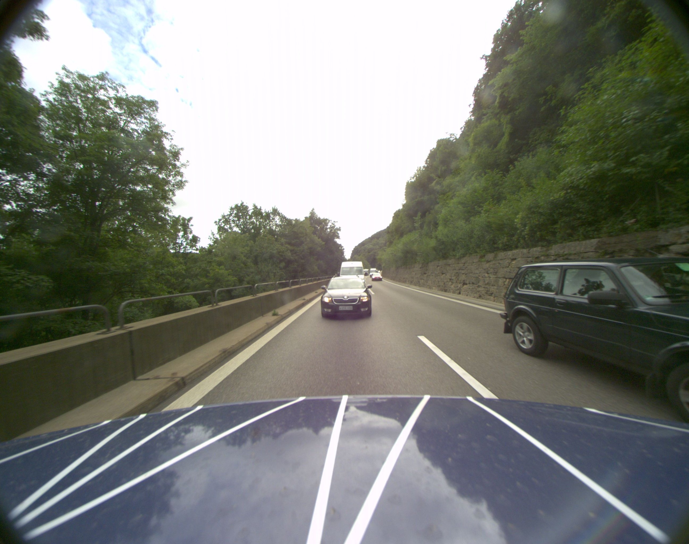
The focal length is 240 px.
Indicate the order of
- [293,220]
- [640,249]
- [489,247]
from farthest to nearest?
[293,220] > [489,247] > [640,249]

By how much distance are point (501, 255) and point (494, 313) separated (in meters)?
7.13

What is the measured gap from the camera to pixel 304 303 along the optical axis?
12.6m

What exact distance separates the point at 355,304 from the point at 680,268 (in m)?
7.60

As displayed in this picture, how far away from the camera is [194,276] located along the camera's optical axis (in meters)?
20.2

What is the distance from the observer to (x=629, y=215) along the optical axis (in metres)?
6.04

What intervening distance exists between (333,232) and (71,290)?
50667 millimetres

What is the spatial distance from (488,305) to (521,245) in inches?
248

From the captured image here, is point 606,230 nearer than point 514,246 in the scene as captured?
Yes

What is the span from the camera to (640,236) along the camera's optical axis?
18.5 feet

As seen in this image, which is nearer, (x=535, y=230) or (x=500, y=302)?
(x=500, y=302)

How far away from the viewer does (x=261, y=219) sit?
3861cm

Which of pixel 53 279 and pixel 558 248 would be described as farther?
pixel 53 279

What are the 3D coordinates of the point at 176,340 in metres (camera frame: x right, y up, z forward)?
(-3.00, -1.15, 4.28)

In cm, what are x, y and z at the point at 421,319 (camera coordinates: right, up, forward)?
(256, -152, 821)

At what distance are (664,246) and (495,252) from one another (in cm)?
695

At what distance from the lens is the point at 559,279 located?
174 inches

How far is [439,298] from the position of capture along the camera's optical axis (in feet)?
45.9

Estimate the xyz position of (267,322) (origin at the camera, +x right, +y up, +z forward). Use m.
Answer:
(-2.53, -1.57, 7.86)

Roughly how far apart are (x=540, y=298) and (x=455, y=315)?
12.8 feet

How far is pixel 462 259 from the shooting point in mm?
14568

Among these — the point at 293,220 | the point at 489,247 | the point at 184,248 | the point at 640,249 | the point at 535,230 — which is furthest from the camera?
the point at 293,220

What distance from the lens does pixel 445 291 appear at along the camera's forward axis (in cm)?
1605
